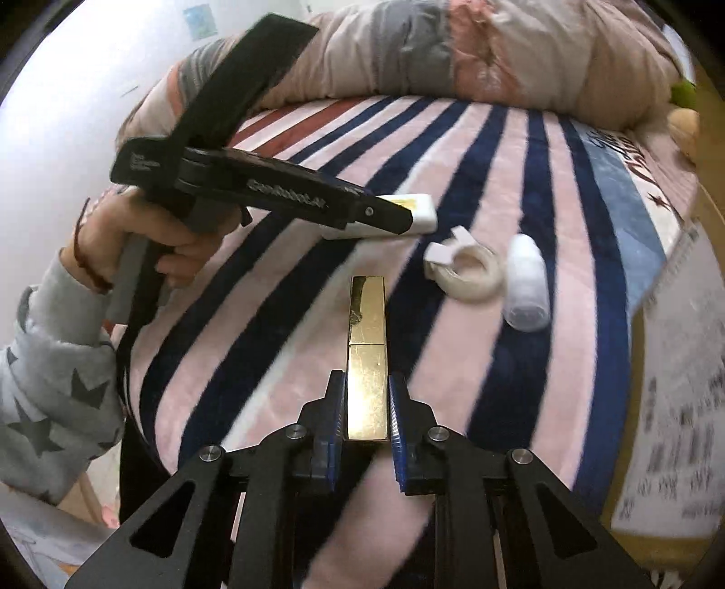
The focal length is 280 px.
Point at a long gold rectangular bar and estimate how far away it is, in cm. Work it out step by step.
Position in the image: (366, 358)
Opposite edges: (347, 358), (387, 358)
Size in pixels = 387 - 347 = 40 px
Real size ≈ 1.8 cm
Distance from the camera = focal length · real size / size in pixels = 280 · 1.8 / 40 = 12.6 cm
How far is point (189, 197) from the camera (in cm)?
11.6
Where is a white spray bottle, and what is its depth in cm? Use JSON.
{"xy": [527, 283], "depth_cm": 12.9}
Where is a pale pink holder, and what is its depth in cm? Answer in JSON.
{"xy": [468, 270], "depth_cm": 15.9}
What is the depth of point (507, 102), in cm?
35.9
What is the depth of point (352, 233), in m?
0.19
